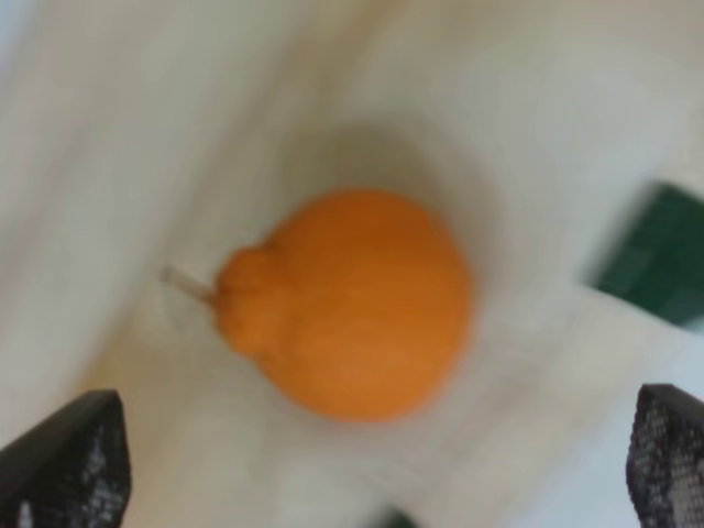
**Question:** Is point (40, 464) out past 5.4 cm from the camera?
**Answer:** yep

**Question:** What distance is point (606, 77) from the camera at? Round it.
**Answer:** Point (606, 77) sits about 23 cm away.

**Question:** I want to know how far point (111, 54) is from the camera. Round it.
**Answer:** About 29 cm.

